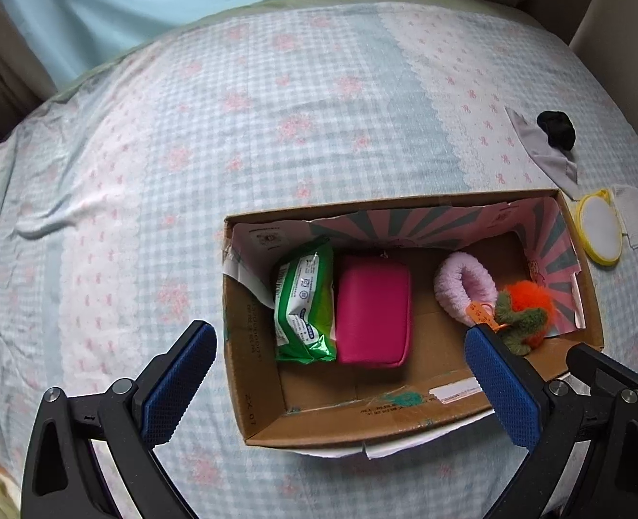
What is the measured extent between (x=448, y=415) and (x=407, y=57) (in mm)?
496

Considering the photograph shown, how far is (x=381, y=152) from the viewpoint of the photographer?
344 mm

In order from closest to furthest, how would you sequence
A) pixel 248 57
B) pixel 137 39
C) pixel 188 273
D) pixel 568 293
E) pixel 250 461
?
1. pixel 568 293
2. pixel 250 461
3. pixel 188 273
4. pixel 248 57
5. pixel 137 39

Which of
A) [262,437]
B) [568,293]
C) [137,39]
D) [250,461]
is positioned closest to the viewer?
[262,437]

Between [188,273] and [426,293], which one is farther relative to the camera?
[188,273]

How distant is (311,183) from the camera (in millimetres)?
338

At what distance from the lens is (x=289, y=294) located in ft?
0.807

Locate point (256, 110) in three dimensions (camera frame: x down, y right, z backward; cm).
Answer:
(-20.8, -9.2, -37.5)

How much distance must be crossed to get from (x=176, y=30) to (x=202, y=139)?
0.390 m

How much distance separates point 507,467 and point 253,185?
0.453 meters

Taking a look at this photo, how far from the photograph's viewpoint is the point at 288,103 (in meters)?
0.372

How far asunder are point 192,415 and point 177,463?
7.4 cm

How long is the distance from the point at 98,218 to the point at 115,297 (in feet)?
0.432

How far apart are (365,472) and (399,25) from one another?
68.5cm

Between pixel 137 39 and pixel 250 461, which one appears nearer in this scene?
pixel 250 461

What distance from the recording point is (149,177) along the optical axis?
1.184 ft

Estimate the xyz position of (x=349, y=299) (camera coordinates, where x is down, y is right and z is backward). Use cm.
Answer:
(3.5, 2.6, -25.6)

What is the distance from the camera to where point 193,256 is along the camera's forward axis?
32.3 cm

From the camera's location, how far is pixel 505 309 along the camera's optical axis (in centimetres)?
22.5

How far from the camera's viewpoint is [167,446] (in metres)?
0.261

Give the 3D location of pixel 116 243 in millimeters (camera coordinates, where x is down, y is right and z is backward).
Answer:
(-17, -278, -337)

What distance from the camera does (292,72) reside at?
1.289 ft
